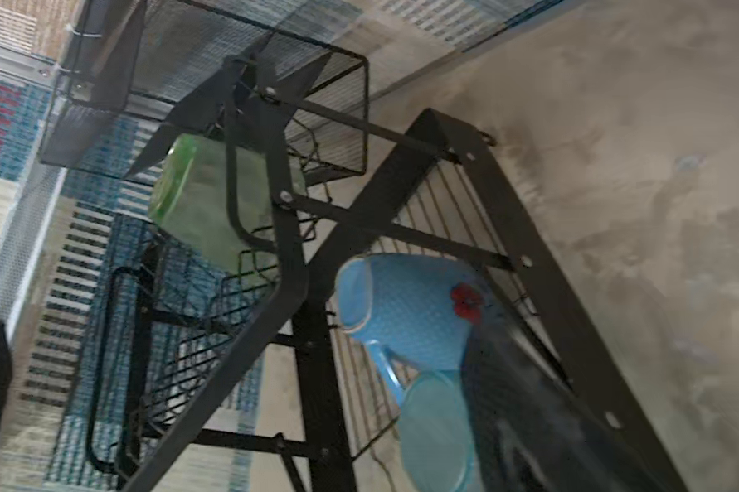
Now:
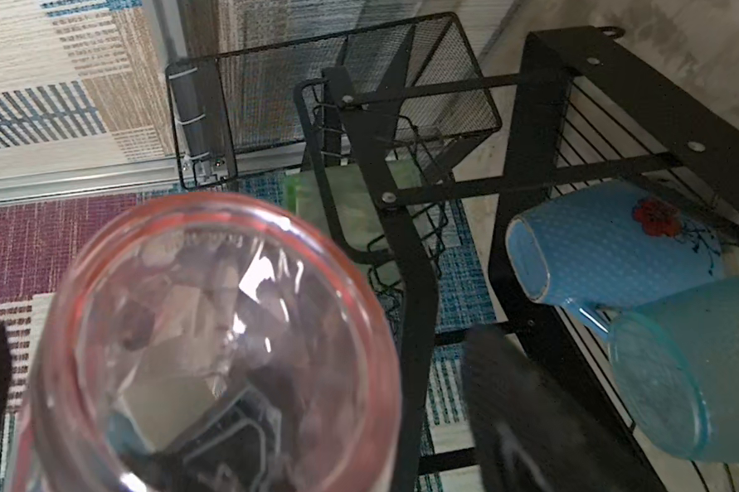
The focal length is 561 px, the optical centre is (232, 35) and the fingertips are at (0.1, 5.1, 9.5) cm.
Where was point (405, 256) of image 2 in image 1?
[286, 254]
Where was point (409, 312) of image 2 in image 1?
[272, 302]
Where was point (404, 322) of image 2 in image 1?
[262, 308]
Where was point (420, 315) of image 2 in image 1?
[276, 308]
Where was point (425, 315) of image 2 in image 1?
[279, 309]
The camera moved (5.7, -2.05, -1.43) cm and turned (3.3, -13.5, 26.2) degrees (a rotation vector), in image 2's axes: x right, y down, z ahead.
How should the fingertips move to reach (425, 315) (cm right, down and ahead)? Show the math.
Same point in image 1: (279, 309)
Lens distortion: small
Without the rotation = (279, 309) rotated by (-3.3, 13.5, -26.2) degrees = (557, 286)
Parallax in x = 557 − 425 = 132 px
Pixels from centre = 557 − 232 = 325 px
Depth = (focal length × move right − pixels from centre × move ahead) / parallax = (561 × 5.7 − 325 × (-1.43)) / 132 = (3197.7 − (-464.75)) / 132 = 3662.45 / 132 = 27.7 cm
Right of the camera ≈ 9.5 cm
Down from the camera ≈ 13.0 cm
Offset = (right, down, depth) − fingertips = (9.5, 13.0, 27.7) − (0.1, 5.1, 9.5) = (9.4, 7.9, 18.2) cm
If I closed now, would that point be between the fingertips? no
